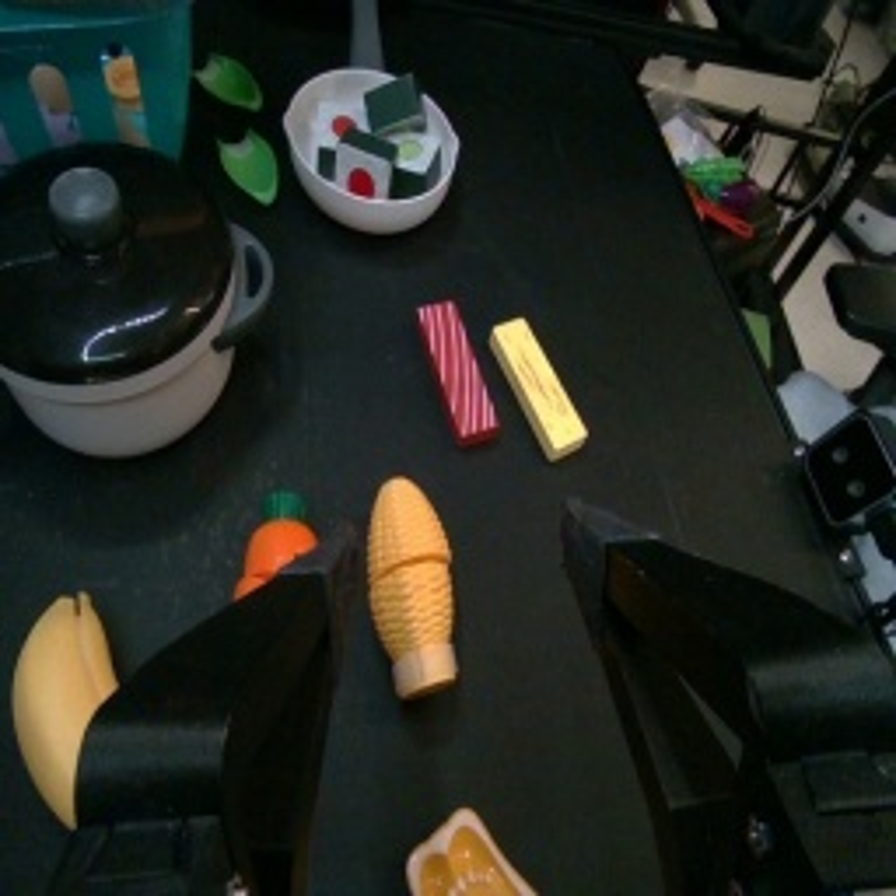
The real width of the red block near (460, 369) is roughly 1.1 inches.
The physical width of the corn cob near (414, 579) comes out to 1.5 inches.
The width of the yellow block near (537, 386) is 1.2 inches.
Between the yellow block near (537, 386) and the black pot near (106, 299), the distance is 8.8 inches.
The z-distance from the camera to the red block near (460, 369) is 12.7 inches.
